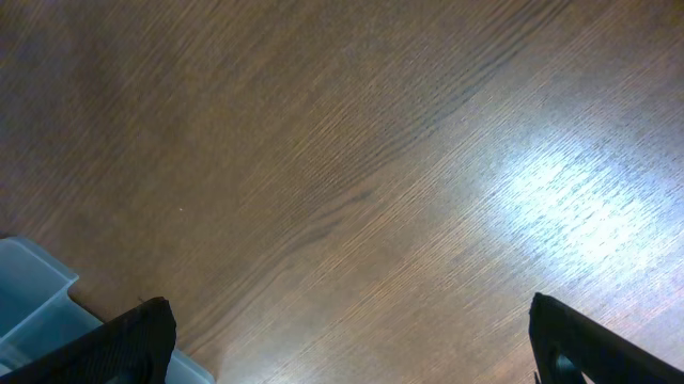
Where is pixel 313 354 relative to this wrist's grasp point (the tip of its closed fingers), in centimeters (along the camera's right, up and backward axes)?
(-2.5, -12.7, -24.6)

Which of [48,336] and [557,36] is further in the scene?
[48,336]

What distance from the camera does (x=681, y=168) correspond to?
29.3 cm

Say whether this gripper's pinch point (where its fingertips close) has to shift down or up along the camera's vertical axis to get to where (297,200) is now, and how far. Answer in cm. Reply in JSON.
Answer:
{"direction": "up", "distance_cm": 2.7}

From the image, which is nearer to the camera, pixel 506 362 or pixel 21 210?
pixel 21 210

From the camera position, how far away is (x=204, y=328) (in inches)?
13.09

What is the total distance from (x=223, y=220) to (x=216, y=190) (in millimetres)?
27

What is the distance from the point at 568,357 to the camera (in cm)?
7.8

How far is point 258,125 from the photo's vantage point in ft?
0.93

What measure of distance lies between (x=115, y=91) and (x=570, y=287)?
0.43 m

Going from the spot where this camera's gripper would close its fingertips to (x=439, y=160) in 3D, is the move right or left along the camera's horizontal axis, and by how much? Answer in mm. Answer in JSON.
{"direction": "right", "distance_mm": 85}

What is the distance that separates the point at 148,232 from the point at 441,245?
26.3 cm

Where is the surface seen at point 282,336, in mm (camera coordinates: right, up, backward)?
(-54, -142, -335)

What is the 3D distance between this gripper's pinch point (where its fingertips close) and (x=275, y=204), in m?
0.21

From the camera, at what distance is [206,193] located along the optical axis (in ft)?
0.98

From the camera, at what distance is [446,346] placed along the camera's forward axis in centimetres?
33.8

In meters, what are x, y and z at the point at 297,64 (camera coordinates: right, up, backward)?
(-0.032, 0.099, -0.271)

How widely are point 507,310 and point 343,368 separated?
0.553 ft

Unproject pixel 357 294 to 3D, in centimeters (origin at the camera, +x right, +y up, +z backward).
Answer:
(1.7, -9.8, -32.4)

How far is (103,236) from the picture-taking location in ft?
1.01

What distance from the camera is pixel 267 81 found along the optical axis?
10.80 inches

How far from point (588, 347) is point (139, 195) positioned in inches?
12.62

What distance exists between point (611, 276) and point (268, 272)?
1.044 feet

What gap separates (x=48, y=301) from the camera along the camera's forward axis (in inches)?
12.22

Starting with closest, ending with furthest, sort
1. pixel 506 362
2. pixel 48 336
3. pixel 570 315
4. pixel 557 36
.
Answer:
1. pixel 570 315
2. pixel 557 36
3. pixel 48 336
4. pixel 506 362

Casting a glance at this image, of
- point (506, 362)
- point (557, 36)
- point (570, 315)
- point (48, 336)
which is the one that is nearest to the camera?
point (570, 315)
